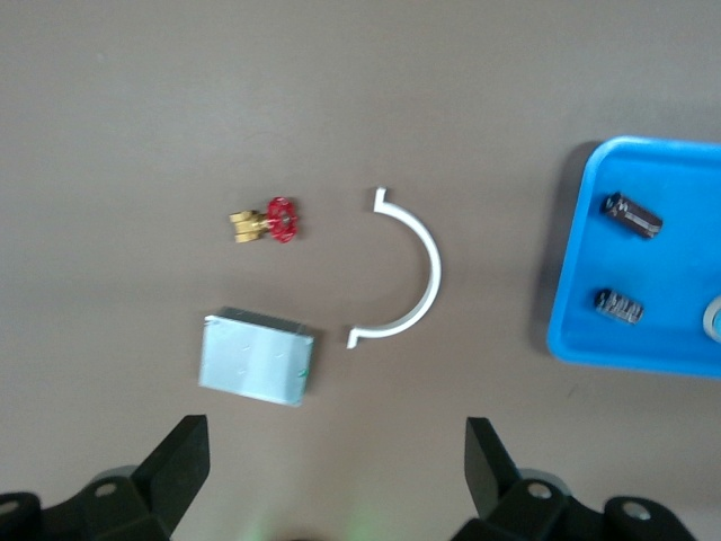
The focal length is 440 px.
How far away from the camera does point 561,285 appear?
501mm

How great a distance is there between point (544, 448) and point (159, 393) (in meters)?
0.54

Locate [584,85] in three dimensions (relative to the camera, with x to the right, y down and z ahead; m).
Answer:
(0.239, -0.206, 0.470)

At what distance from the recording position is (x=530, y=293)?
0.54m

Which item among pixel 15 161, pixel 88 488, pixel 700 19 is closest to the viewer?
pixel 88 488

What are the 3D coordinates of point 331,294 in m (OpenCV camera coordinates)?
(-0.041, 0.024, 0.551)

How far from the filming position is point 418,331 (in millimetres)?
560

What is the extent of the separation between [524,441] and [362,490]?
0.24m

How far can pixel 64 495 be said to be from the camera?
2.171 feet

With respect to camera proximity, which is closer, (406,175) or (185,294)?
(406,175)

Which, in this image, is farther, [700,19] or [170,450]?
[700,19]

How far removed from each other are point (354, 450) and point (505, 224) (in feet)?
1.21

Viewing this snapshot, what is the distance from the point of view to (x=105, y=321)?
576mm

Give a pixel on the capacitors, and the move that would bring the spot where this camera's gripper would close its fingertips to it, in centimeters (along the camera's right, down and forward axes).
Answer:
[631,215], offset (30.6, -12.8, 31.4)

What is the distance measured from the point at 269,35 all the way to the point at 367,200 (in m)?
0.21

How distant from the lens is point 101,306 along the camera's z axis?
22.45 inches

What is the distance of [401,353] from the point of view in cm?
56.9

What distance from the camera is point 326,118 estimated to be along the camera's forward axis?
49.2 cm
